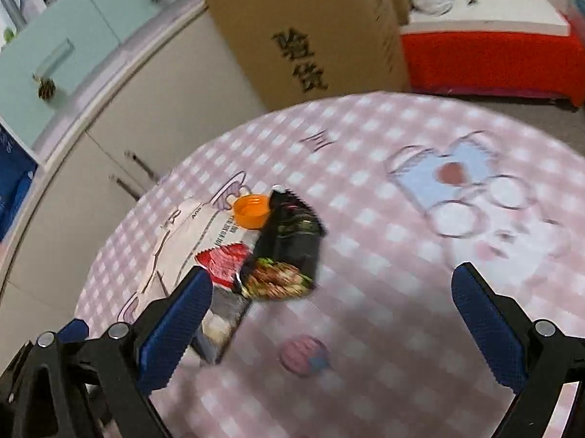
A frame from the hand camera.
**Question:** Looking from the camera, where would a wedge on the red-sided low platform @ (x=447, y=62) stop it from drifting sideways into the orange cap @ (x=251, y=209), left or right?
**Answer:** left

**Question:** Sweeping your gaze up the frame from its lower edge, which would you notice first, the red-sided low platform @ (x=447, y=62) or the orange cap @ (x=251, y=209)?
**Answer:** the orange cap

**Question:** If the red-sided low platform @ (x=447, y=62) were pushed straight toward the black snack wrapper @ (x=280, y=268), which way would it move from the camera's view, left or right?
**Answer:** left

